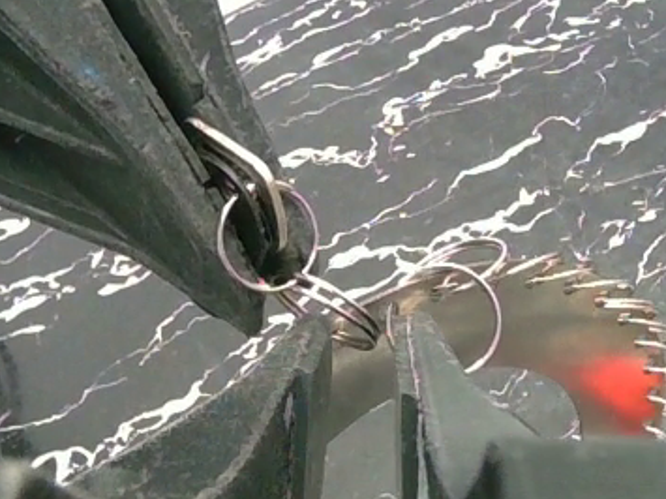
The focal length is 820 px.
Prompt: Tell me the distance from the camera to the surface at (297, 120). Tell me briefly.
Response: Its depth is about 53.0 centimetres.

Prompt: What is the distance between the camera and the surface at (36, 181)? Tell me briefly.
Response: Depth: 15.9 centimetres.

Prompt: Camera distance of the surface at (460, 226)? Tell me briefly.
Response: Depth: 40.7 centimetres.

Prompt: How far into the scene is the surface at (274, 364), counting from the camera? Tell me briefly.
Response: 11.5 centimetres from the camera.

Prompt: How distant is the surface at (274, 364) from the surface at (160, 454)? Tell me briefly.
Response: The distance is about 3.3 centimetres.

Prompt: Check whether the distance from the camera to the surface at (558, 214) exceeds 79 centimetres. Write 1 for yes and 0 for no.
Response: 0

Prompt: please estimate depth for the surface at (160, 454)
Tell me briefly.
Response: About 8.3 centimetres.

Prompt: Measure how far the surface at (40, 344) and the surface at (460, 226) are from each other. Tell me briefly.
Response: It's about 22.4 centimetres.

